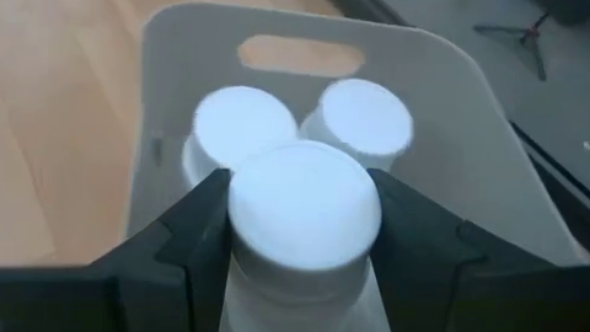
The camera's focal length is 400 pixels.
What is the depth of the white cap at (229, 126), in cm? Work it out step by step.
Real size ≈ 3.9 cm
Edges: (183, 149), (281, 102)
Apparent size = √((281 - 183)² + (149 - 102)²) = 109 px
Distance = focal length × real size / apparent size = 400 × 3.9 / 109 = 14.3 cm
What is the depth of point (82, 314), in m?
0.034
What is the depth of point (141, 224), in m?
0.148
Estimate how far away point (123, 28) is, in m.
0.260
